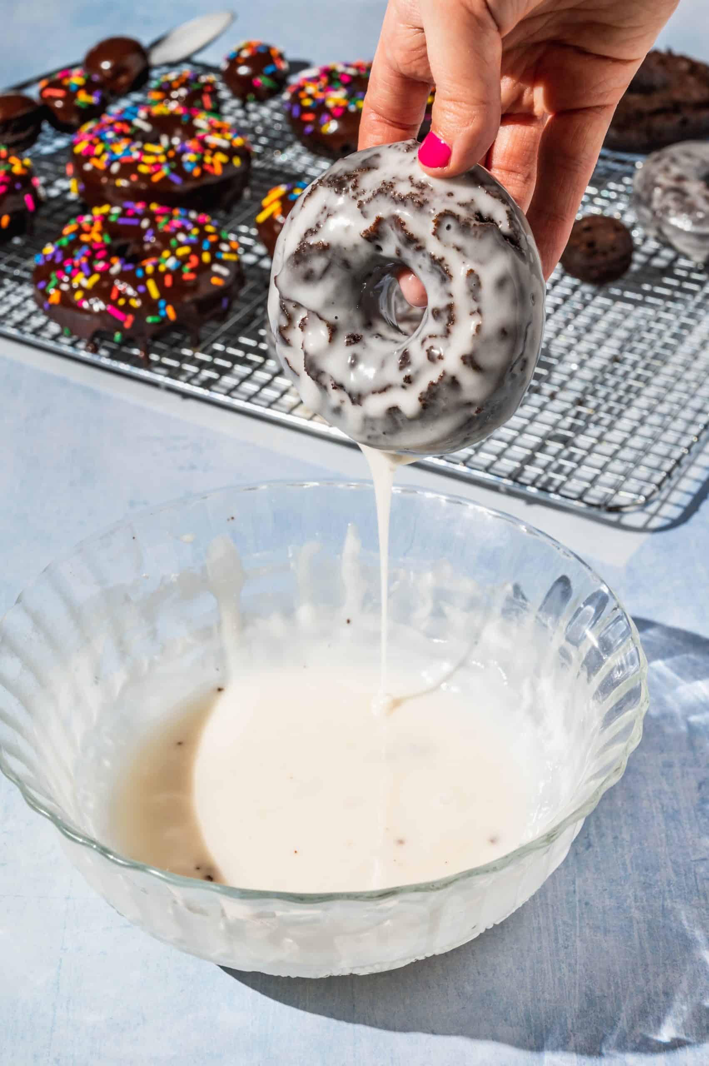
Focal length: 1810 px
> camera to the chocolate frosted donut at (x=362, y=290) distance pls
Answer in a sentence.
The camera is separated from the chocolate frosted donut at (x=362, y=290) by 50.0 centimeters.
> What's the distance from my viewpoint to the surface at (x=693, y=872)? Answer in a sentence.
The distance from the camera to the surface at (x=693, y=872) comes out to 53.6 centimeters.
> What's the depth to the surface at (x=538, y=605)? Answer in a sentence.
Relative to the camera, the surface at (x=538, y=605) sits at a depth of 57.5 centimeters.
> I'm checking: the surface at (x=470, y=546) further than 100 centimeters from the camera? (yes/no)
No
